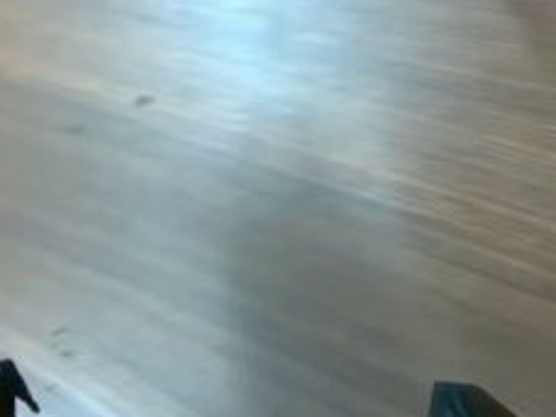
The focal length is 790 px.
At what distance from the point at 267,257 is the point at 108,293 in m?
0.09

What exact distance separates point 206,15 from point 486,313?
19.1 cm

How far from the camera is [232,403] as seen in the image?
373 mm

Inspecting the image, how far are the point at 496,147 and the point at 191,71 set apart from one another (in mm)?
153

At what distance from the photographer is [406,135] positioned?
338 millimetres

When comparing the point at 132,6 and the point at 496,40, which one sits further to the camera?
the point at 132,6

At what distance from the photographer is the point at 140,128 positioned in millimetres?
402

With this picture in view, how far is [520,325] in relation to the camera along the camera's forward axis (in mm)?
316

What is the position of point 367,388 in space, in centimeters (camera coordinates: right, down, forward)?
(3.6, 7.5, 34.3)

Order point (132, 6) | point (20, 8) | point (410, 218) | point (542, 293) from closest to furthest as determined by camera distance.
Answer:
point (542, 293) → point (410, 218) → point (132, 6) → point (20, 8)

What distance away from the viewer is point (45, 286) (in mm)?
427

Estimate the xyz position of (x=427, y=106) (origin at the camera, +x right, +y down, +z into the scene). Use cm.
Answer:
(6.2, -4.4, 33.4)

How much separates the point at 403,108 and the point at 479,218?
5.6 cm

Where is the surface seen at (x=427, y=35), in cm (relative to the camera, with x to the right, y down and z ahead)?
(6.3, -7.4, 33.5)

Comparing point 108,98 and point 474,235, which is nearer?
point 474,235

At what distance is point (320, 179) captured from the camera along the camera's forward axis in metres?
0.35

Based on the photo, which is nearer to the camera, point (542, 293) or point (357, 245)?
point (542, 293)

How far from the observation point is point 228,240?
376 mm

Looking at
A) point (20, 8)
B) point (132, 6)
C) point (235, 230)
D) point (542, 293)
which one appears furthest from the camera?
point (20, 8)

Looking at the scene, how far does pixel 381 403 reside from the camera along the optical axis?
34.0 centimetres

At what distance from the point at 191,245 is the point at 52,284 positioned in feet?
0.30

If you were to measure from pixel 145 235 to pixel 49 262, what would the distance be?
6.5 centimetres

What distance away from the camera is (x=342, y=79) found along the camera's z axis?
352mm
